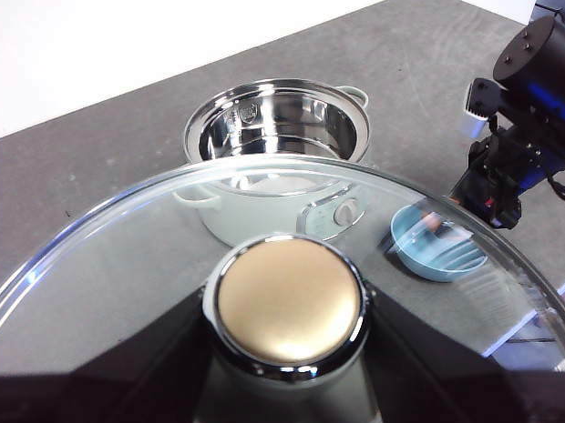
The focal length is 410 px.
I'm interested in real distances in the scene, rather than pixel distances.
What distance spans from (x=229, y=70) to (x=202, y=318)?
33.70 inches

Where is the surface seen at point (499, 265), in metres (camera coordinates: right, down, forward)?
(0.087, 0.022, 0.166)

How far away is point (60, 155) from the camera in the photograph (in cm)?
73.6

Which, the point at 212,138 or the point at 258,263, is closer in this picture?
the point at 258,263

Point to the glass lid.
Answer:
(107, 266)

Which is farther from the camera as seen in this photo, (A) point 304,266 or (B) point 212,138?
(B) point 212,138

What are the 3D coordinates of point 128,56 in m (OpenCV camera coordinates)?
(-0.302, -0.306, 0.822)

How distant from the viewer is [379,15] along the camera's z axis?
3.329 ft

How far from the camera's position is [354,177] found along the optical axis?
0.631ft

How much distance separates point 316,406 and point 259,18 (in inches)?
37.44

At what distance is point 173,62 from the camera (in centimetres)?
88.0

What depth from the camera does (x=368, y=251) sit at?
523 mm

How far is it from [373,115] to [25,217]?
23.53 inches

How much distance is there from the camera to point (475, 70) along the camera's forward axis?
824mm

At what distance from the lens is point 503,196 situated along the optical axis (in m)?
0.432

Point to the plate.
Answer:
[436, 249]

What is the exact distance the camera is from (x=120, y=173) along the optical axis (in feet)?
2.278

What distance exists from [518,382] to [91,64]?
34.96 inches

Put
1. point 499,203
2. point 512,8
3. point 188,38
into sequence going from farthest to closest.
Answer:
point 512,8 → point 188,38 → point 499,203
